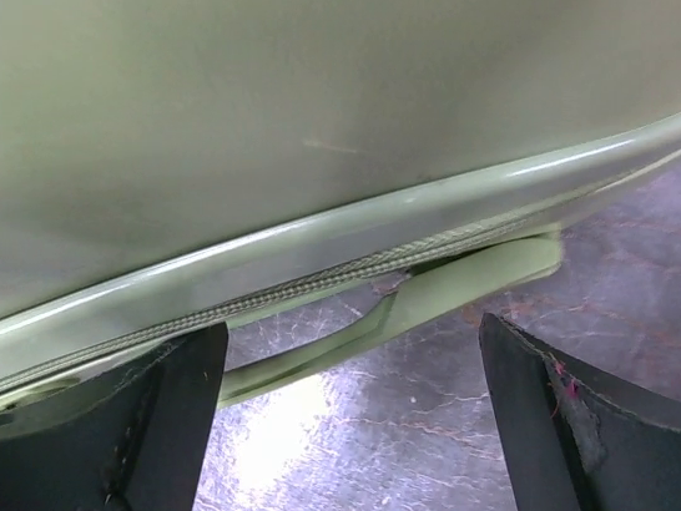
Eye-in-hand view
Which is the more distant of the spot at [550, 335] and the spot at [64, 495]? Use a full sentence. -> Comparing the spot at [64, 495] and the spot at [550, 335], the more distant object is the spot at [550, 335].
Distance, the spot at [550, 335] to the spot at [311, 323] (millimetres)? Use a full sentence. -> The estimated distance from the spot at [311, 323] to the spot at [550, 335] is 107 mm.
Tell me which of the spot at [69, 414] and the spot at [544, 507] sits nearer to the lens. Use a full sentence. -> The spot at [69, 414] and the spot at [544, 507] differ in depth, and the closer of them is the spot at [69, 414].
Camera-to-spot at [533, 354] range (millimetres)? Use a full sentence. -> From the lens, the spot at [533, 354] is about 106 mm away.
